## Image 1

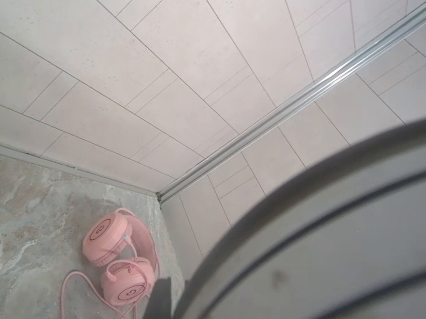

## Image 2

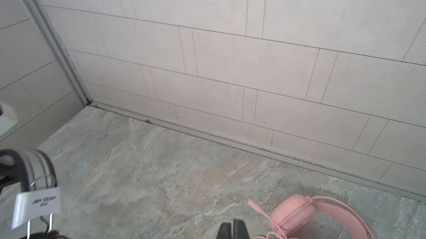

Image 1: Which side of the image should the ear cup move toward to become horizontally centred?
right
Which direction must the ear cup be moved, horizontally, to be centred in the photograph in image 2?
left
